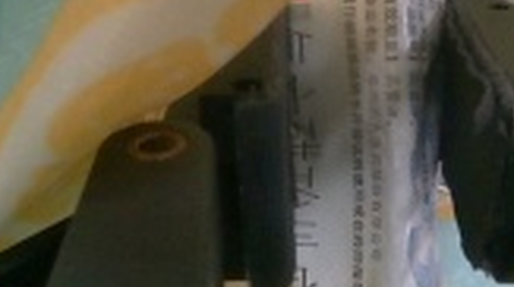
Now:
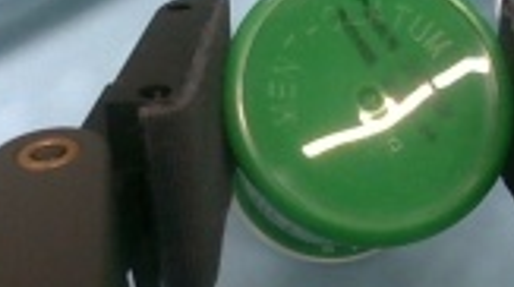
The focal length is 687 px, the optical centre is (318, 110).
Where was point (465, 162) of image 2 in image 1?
moved
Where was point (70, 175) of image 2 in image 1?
on the gripper
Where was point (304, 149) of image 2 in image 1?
moved
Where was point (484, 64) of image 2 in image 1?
moved
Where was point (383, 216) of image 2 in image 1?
moved
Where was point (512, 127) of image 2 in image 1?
on the gripper
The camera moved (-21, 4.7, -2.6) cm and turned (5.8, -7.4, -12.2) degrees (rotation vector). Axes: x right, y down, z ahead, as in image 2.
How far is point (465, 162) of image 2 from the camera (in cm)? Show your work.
In image 1: it moved, so can't triangulate
Estimated depth ≈ 9.1 cm
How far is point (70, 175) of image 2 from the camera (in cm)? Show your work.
In image 1: it moves with the camera, so can't triangulate
Estimated depth ≈ 7.3 cm
